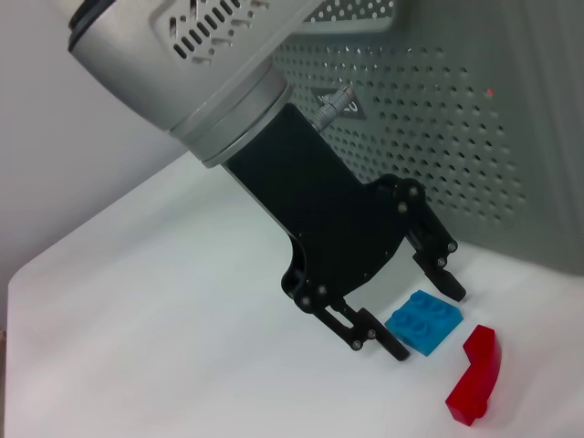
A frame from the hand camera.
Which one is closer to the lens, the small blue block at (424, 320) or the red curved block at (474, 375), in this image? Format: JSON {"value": "red curved block"}
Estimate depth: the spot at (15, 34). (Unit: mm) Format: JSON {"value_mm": 629}
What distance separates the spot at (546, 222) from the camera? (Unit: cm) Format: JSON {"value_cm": 27.8}
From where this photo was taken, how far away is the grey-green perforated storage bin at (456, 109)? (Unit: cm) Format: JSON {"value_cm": 26.7}
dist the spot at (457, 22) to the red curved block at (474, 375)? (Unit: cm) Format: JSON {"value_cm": 16.2}
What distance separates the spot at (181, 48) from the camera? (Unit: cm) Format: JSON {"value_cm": 19.1}
